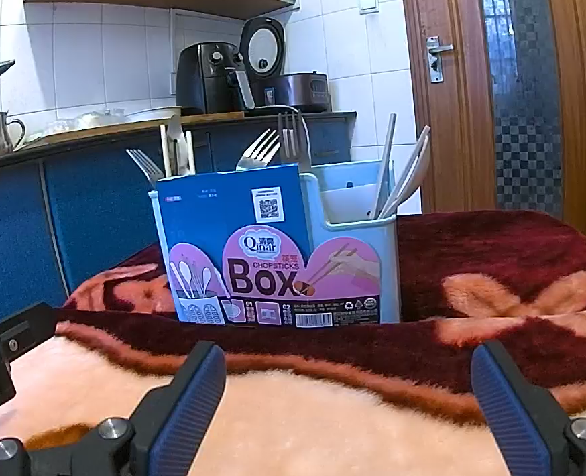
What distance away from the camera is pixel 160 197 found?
310mm

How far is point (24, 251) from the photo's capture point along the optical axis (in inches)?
26.09

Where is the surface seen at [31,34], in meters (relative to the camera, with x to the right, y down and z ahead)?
(-0.862, -0.636, 1.001)

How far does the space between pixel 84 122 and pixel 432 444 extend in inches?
46.16

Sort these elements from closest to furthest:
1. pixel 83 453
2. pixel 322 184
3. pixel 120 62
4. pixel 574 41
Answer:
1. pixel 83 453
2. pixel 322 184
3. pixel 574 41
4. pixel 120 62

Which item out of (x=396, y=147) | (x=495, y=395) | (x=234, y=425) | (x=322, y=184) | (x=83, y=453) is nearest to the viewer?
(x=83, y=453)

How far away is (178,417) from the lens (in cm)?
8.4

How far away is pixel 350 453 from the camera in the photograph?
16.4 centimetres

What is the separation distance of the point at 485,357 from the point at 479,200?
1463 millimetres

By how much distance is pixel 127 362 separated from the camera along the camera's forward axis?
0.270 m

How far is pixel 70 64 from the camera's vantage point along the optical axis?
3.738 feet

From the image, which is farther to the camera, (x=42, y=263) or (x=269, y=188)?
(x=42, y=263)

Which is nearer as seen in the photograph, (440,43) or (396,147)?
(440,43)

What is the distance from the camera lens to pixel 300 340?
0.275 meters

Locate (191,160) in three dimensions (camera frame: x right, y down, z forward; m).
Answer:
(-0.093, -0.070, 0.363)

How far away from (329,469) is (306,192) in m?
0.173

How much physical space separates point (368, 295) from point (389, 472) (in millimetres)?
147

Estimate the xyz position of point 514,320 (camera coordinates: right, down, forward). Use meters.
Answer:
(0.149, 0.057, 0.247)

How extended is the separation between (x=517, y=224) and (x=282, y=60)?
4.968ft

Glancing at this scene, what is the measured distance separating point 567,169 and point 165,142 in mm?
1371

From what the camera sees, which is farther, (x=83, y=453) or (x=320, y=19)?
(x=320, y=19)

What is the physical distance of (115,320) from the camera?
13.29 inches

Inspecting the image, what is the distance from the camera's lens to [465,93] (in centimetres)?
132.5
